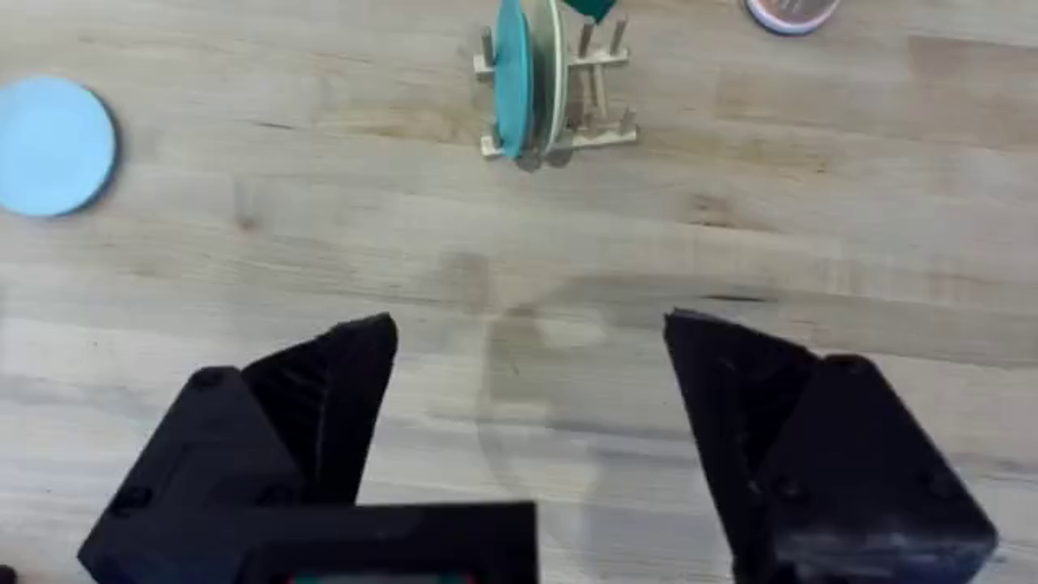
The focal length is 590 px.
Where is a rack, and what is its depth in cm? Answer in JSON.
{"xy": [604, 138], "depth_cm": 47.7}
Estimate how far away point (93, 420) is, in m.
0.479
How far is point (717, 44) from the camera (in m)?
0.500
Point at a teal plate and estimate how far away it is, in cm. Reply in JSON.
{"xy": [513, 77], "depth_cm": 40.9}
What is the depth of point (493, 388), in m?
0.483
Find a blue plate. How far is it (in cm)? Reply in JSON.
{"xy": [54, 146], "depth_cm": 48.6}
